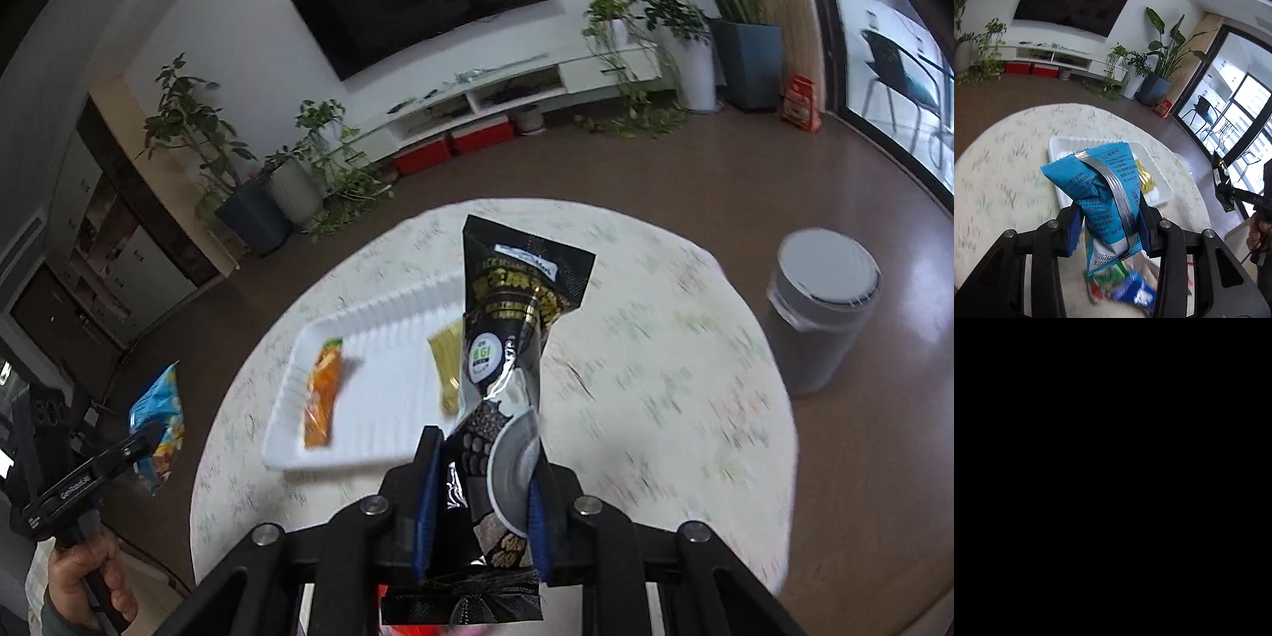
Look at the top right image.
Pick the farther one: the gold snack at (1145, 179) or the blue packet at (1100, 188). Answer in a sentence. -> It would be the gold snack.
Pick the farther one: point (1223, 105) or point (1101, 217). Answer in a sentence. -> It would be point (1223, 105).
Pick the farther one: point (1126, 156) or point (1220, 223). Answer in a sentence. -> It would be point (1220, 223).
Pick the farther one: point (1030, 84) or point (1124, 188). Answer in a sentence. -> It would be point (1030, 84).
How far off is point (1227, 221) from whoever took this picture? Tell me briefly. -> Approximately 57.9 in.
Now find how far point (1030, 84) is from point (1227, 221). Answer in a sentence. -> I get 123.2 in.
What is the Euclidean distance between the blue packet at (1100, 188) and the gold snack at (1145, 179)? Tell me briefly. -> About 13.4 in apart.
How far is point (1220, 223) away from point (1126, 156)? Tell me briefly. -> Approximately 78.7 in.
